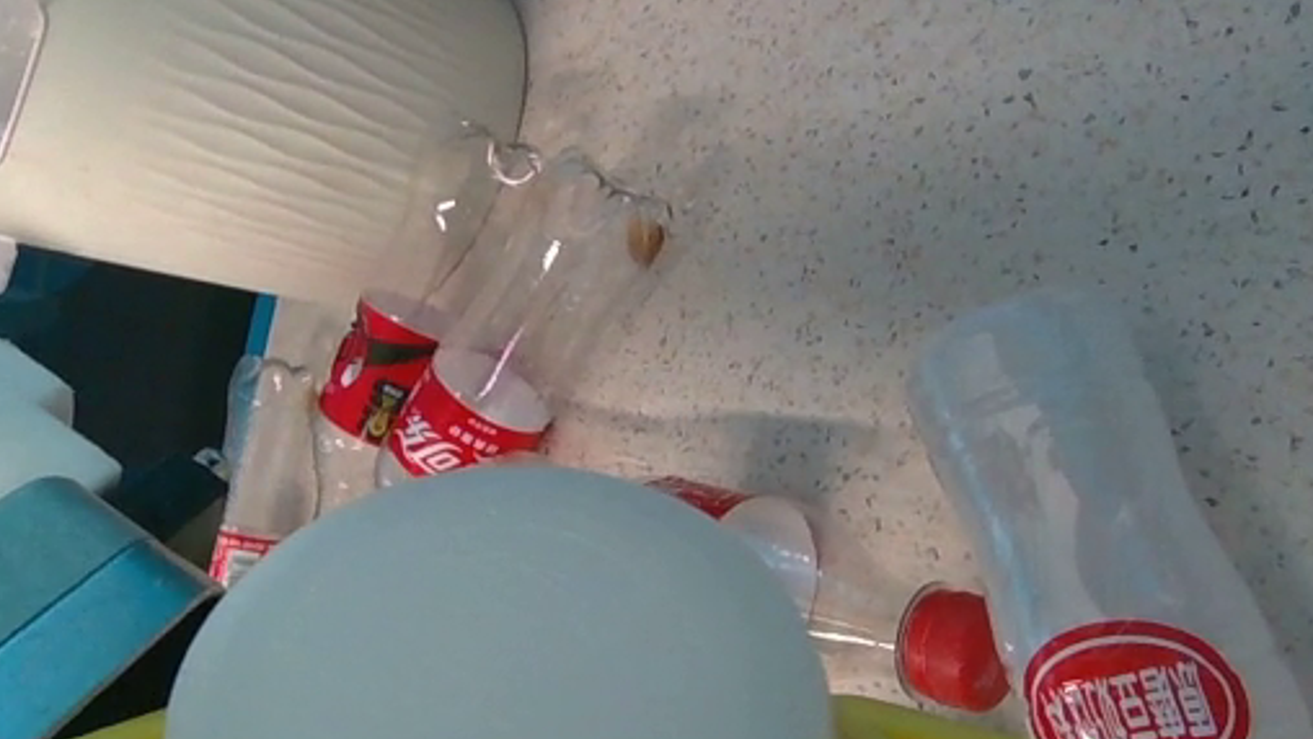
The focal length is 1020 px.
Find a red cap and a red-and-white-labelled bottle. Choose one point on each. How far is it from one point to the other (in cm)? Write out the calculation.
Red cap: at (949, 662), depth: about 25.6 cm
Red-and-white-labelled bottle: at (1141, 649), depth: about 21.2 cm
Gap across the image: about 2.7 cm
Depth gap = 25.6 - 21.2 = 4.4 cm
Distance = sqrt(gap across the image^2 + depth gap^2) = sqrt(2.7^2 + 4.4^2) = 5.2 cm
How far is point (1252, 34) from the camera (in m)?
0.270
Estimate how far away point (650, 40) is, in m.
0.485
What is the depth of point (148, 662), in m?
0.105
